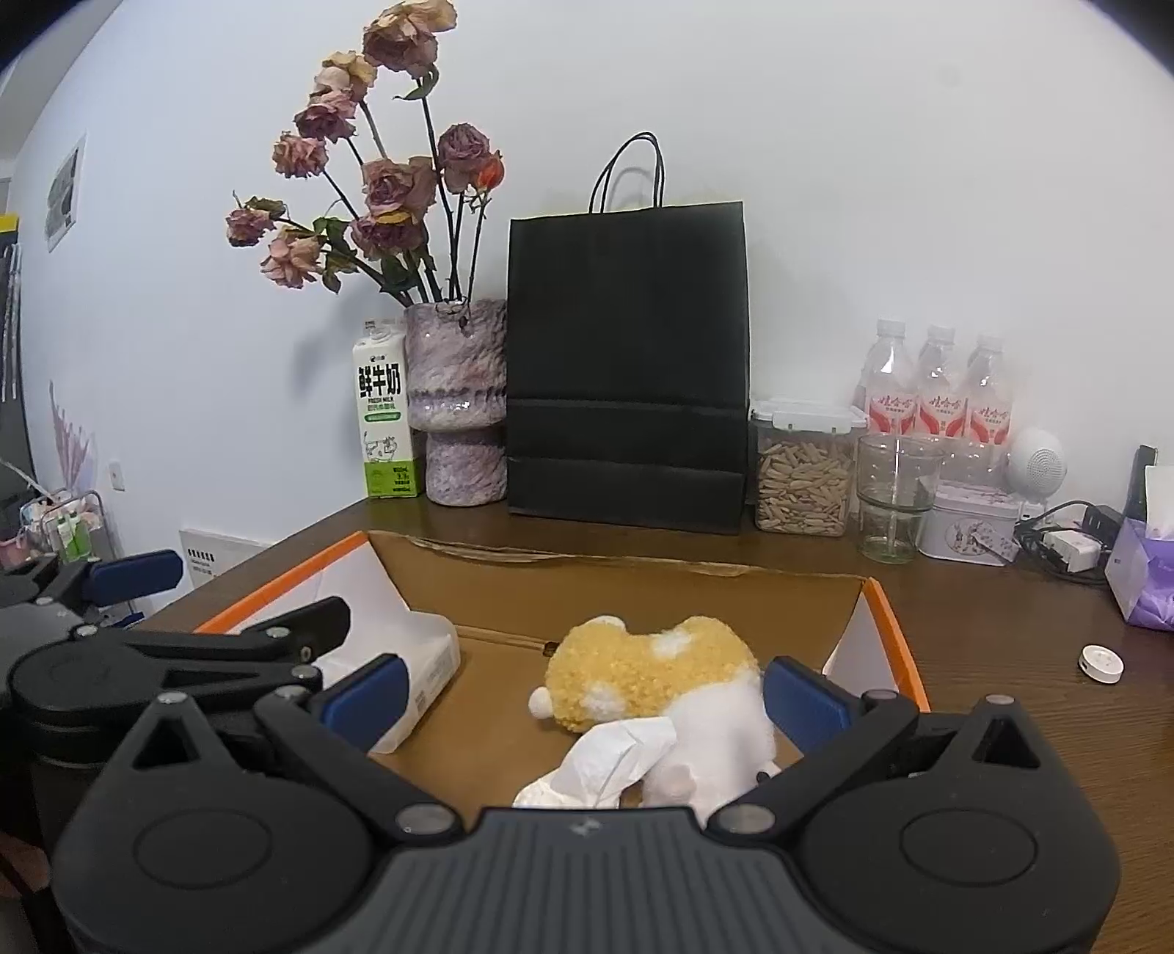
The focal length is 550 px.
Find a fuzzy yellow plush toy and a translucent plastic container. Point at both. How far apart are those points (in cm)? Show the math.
Fuzzy yellow plush toy: pixel (605, 674), depth ~ 24.9 cm
Translucent plastic container: pixel (805, 442), depth ~ 49.5 cm
Difference in the image plane ~ 25.2 cm
Depth difference = 49.5 - 24.9 = 24.6 cm
Distance = sqrt(difference in the image plane**2 + depth difference**2) = sqrt(25.2**2 + 24.6**2) = 35.2 cm
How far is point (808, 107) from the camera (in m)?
0.45
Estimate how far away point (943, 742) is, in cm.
7.4
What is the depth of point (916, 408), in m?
0.50
